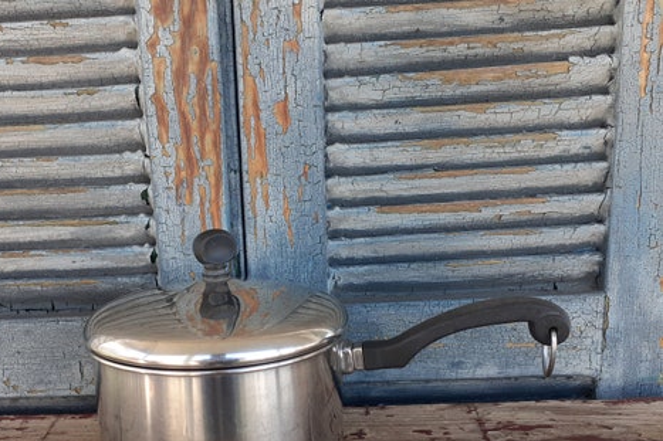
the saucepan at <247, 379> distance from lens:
767 mm
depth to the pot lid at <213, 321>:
787 mm
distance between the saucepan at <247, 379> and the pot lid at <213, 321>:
48 mm
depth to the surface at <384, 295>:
946 mm
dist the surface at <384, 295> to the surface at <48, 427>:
288 mm
